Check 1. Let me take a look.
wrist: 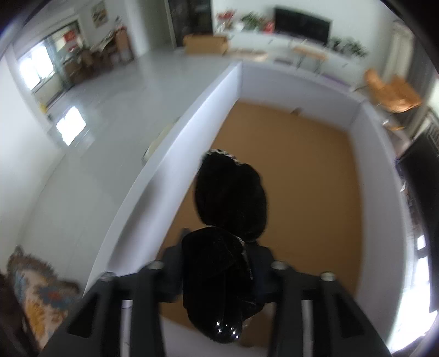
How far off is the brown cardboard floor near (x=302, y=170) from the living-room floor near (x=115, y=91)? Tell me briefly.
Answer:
2.841 m
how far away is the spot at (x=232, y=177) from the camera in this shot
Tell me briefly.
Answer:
Somewhere near 0.096 m.
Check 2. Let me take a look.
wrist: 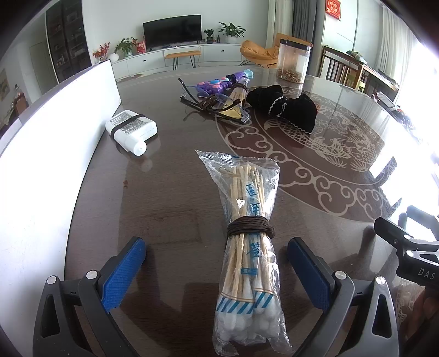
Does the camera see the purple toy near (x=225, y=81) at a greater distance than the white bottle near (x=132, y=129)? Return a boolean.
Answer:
True
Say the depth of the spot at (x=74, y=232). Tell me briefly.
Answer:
About 0.106 m from the camera.
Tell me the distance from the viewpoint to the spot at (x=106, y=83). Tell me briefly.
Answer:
About 0.185 m from the camera.
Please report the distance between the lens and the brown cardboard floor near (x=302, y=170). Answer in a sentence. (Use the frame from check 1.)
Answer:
The depth is 0.249 m.
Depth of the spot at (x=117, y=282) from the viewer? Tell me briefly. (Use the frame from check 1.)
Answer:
About 0.065 m.
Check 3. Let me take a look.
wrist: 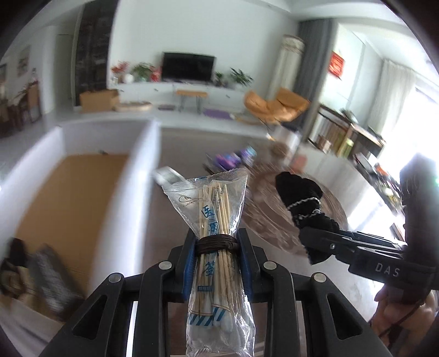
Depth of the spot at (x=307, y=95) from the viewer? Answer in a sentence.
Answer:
The depth is 2.285 m.
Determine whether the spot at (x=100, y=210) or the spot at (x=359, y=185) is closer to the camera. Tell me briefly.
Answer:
The spot at (x=100, y=210).
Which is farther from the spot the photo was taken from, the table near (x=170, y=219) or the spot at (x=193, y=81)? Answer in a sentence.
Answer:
That would be the spot at (x=193, y=81).
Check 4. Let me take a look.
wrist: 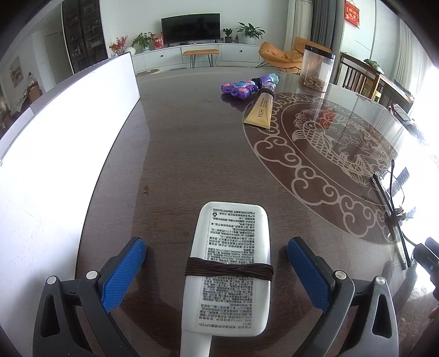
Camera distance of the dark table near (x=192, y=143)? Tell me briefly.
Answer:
About 0.167 m.
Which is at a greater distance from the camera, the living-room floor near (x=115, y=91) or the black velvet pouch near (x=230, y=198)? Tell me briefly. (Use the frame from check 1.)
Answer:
The living-room floor, I'd say.
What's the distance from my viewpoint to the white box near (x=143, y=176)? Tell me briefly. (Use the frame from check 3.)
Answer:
Close to 0.268 m.
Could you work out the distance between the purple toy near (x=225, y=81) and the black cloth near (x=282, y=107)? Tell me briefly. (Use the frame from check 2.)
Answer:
Around 0.110 m, point to point.
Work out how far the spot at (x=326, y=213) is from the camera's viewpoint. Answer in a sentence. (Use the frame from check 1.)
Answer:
It's about 0.210 m away.
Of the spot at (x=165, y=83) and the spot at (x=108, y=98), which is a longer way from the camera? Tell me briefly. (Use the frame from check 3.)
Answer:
the spot at (x=165, y=83)
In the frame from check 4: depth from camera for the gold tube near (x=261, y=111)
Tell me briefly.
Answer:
Estimated at 0.186 m.
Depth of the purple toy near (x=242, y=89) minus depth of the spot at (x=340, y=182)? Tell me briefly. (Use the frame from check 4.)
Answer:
Approximately 0.056 m.
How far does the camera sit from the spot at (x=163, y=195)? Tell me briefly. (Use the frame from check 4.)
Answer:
Around 0.130 m.
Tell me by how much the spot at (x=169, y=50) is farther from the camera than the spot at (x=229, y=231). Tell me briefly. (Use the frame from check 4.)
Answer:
Close to 1.773 m.
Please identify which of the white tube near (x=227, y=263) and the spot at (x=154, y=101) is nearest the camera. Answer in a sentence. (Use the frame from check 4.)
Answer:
The nearer one is the white tube near (x=227, y=263).
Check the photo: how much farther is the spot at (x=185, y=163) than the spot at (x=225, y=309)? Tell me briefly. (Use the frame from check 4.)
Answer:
Close to 0.084 m.
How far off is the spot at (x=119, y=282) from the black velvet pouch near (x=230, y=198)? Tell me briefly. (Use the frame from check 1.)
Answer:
approx 0.076 m
